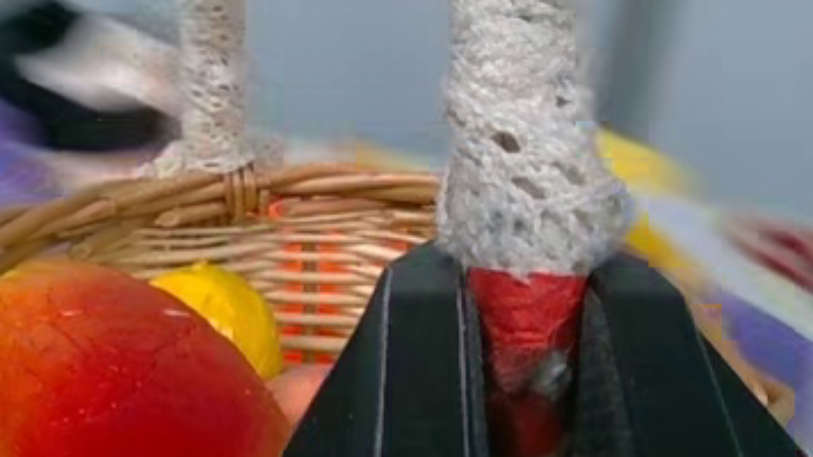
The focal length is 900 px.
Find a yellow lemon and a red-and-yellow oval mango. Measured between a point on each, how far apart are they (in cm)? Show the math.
Yellow lemon: pixel (231, 307), depth: about 23.6 cm
Red-and-yellow oval mango: pixel (110, 423), depth: about 14.4 cm
Gap in the image plane: about 1.1 cm
Depth gap = 23.6 - 14.4 = 9.2 cm
Total distance = sqrt(gap in the image plane^2 + depth gap^2) = sqrt(1.1^2 + 9.2^2) = 9.3 cm
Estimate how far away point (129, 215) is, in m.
0.262
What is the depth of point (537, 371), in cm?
8.1
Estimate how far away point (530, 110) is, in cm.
8.1
